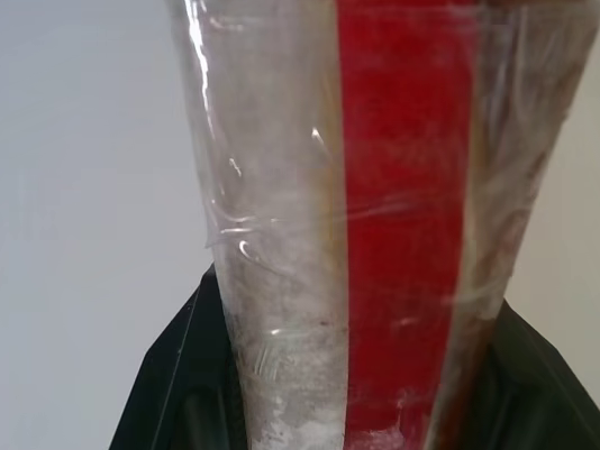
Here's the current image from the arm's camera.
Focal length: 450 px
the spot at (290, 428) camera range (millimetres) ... 69
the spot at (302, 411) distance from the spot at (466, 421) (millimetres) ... 25
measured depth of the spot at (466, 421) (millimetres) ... 68
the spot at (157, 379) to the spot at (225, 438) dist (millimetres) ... 15
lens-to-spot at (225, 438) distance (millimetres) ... 67
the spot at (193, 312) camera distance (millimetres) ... 71
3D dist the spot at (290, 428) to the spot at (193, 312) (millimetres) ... 24
